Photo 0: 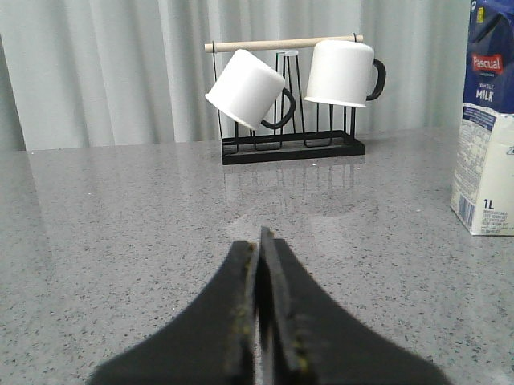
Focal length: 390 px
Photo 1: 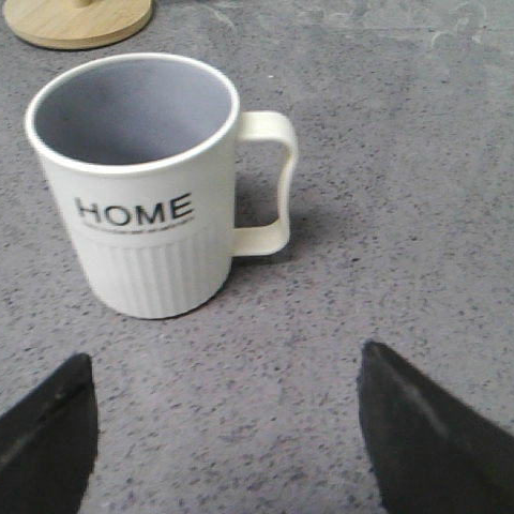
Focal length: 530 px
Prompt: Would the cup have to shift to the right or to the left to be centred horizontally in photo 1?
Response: right

